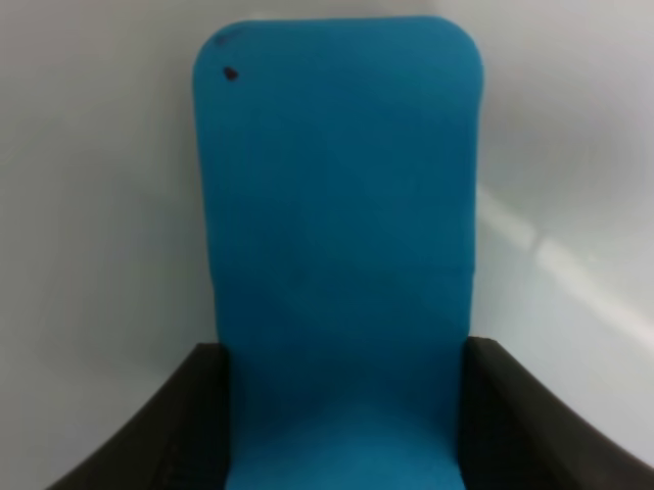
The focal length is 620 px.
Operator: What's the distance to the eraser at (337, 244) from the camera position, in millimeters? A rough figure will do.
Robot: 112 mm
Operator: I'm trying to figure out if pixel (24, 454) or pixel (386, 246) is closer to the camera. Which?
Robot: pixel (386, 246)
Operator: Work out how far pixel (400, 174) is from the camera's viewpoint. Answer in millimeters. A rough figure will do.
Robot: 110 mm
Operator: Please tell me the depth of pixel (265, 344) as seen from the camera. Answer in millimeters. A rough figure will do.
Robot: 115 mm
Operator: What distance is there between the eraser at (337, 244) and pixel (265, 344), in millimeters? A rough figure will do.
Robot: 23 mm
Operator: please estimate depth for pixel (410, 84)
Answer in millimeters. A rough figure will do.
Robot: 107 mm
